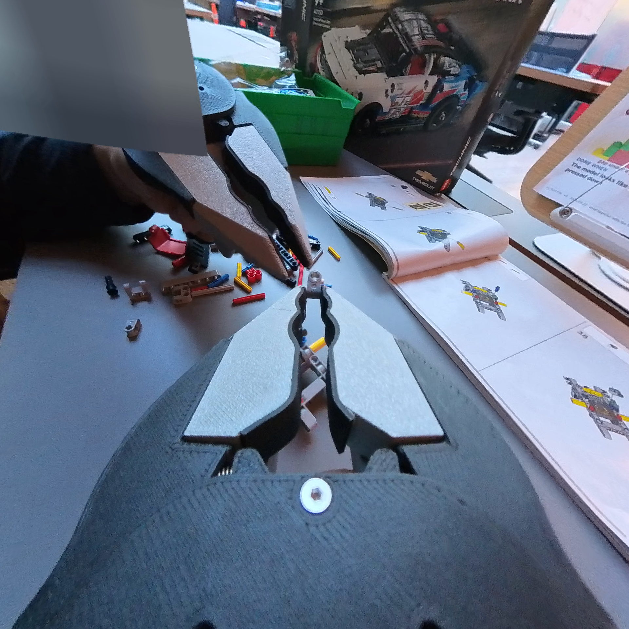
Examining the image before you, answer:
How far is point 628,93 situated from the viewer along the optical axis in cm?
29.1

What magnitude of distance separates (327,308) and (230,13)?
11.848 feet

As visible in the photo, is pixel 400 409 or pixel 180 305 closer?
pixel 400 409

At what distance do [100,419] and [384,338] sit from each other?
18.9cm

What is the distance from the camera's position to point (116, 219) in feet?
0.867

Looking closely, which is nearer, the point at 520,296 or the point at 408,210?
the point at 520,296

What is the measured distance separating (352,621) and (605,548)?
0.236 metres

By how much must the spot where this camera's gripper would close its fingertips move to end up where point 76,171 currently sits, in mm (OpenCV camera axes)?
(-204, -109, 74)

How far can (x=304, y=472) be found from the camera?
167mm

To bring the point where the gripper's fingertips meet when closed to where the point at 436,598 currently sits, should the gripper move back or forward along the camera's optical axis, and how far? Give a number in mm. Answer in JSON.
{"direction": "back", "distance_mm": 114}

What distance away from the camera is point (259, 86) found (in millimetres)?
510

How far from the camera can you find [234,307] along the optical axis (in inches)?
9.70

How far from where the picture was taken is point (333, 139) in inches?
18.06

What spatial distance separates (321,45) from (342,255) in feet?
1.598

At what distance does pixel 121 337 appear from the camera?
0.690ft

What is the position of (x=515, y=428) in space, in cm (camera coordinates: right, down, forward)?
(15.5, 8.8, 20.4)

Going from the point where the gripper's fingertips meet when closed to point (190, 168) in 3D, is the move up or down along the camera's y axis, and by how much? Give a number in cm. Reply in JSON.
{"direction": "up", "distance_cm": 6.9}

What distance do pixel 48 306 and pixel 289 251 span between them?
8.68 inches

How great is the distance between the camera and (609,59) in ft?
12.115

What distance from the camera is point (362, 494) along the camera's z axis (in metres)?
0.050

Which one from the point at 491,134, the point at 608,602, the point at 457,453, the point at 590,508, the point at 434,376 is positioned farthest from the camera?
the point at 491,134

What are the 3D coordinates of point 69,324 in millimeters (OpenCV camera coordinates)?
(-197, 8, 212)

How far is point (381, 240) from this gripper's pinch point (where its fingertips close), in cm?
18.0

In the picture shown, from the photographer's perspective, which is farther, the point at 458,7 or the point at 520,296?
the point at 458,7

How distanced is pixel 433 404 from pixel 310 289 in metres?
0.086

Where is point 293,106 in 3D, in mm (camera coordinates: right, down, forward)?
(-32, -314, 399)

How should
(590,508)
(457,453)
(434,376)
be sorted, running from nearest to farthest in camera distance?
(457,453)
(434,376)
(590,508)
